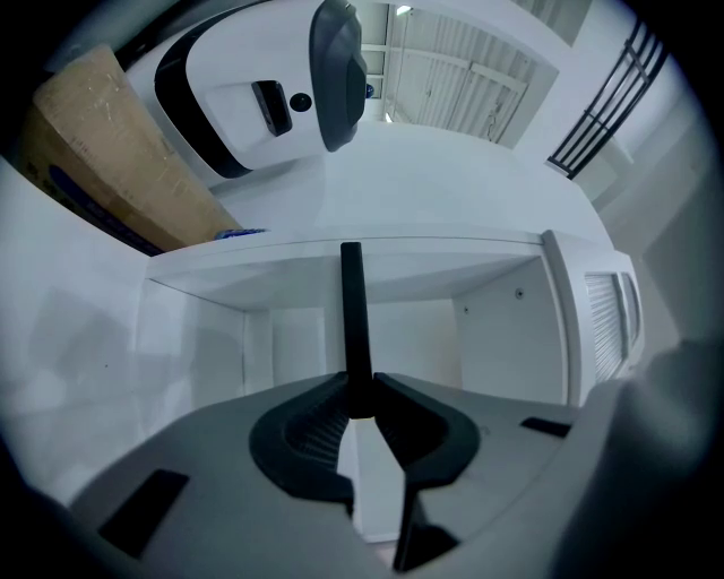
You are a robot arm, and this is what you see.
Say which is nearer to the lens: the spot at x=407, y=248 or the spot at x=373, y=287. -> the spot at x=407, y=248
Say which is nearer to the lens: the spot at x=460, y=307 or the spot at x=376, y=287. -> the spot at x=376, y=287
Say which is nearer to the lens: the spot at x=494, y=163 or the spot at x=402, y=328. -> the spot at x=402, y=328
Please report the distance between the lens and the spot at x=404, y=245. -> 13.8 cm
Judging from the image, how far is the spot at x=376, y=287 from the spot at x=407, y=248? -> 10.5 cm
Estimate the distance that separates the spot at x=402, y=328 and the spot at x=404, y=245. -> 27.3 cm
